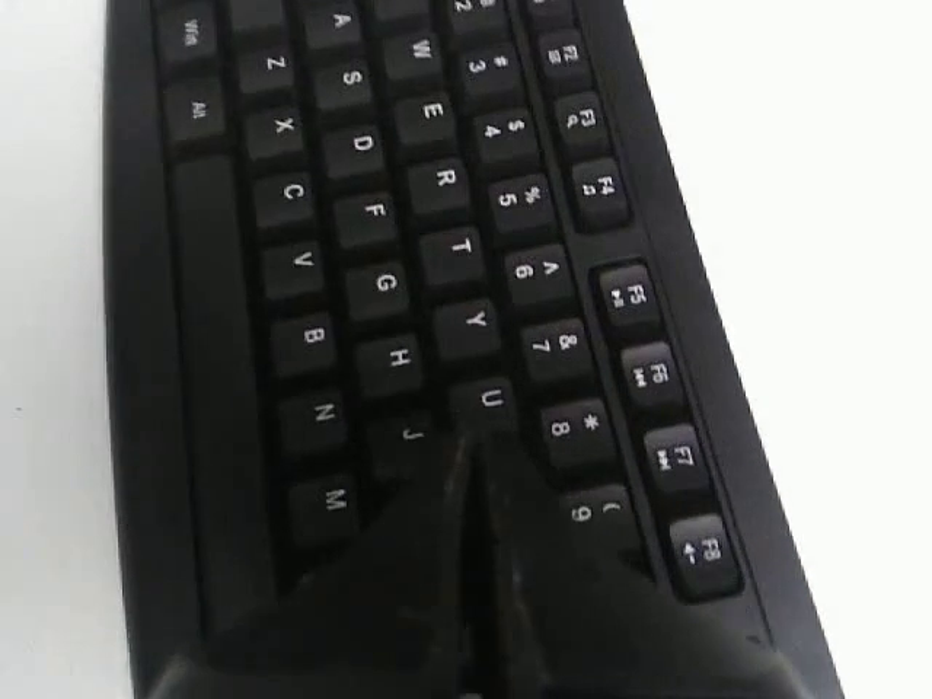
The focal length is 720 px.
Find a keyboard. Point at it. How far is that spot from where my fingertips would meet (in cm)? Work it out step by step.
Where the fingertips would meet: pixel (474, 521), depth: about 12.0 cm
Keyboard: pixel (399, 226), depth: about 17.7 cm
Forward = object depth - fingertip depth = 17.7 - 12.0 = 5.7 cm
Right of the fingertips: about -1.8 cm
Down from the fingertips: about -5.7 cm
Total distance = sqrt(forward^2 + right^2 + down^2) = sqrt(5.7^2 + (-1.8)^2 + (-5.7)^2) = 8.3 cm
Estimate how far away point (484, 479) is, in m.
0.10
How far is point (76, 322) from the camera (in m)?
0.19
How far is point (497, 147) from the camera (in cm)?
17.9
